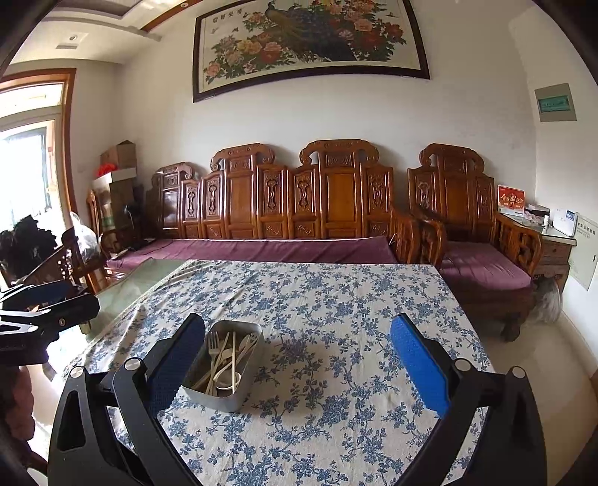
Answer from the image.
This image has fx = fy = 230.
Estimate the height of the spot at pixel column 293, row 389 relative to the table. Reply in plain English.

It's 0.0 cm up.

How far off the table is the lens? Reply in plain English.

The camera is at 38.5 cm.

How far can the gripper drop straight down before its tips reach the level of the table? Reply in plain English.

The drop is 30.3 cm.

